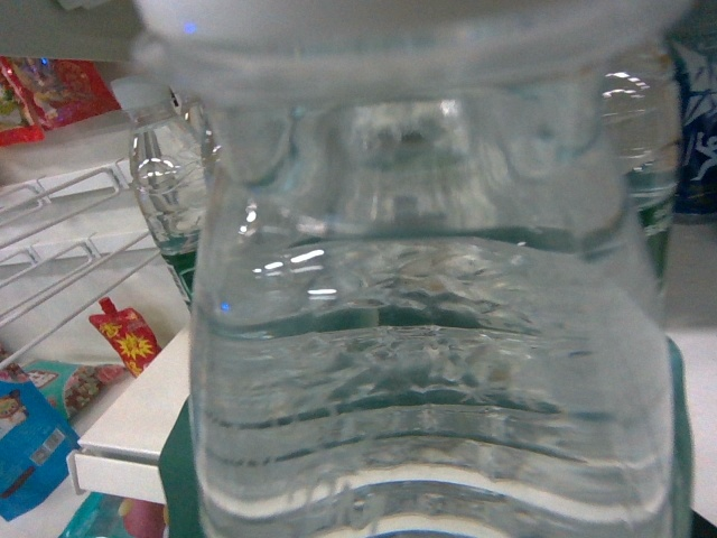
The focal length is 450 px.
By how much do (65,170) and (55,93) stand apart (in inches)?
6.61

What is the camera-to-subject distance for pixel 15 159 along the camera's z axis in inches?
26.12

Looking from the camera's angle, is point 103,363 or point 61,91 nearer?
point 61,91

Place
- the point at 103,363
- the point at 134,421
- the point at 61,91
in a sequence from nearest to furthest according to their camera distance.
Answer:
the point at 134,421
the point at 61,91
the point at 103,363

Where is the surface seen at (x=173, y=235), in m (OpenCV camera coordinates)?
(-0.129, -0.029, 0.294)

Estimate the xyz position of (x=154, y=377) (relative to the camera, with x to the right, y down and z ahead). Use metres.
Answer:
(-0.193, 0.088, 0.402)

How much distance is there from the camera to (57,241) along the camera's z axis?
713 mm

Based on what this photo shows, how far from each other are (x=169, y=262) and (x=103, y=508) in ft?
1.430

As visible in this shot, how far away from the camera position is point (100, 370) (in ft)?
2.678

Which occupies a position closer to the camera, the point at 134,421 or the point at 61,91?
the point at 134,421

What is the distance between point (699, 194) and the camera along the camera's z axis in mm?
375

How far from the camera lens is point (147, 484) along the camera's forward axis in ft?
1.053

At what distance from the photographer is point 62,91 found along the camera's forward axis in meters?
0.506

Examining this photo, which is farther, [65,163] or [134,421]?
[65,163]

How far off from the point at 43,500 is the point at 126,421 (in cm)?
43.3

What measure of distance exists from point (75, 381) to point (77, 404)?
4.0 cm

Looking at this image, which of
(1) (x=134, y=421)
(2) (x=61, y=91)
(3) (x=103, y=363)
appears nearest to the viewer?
(1) (x=134, y=421)

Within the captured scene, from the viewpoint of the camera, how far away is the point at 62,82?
494mm

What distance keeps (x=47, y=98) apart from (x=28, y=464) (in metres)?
0.497

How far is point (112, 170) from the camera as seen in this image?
1.938ft

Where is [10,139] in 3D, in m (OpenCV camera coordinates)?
(-0.463, -0.183, 0.574)

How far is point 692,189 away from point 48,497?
0.872 meters

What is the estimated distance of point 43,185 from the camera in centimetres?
64.1
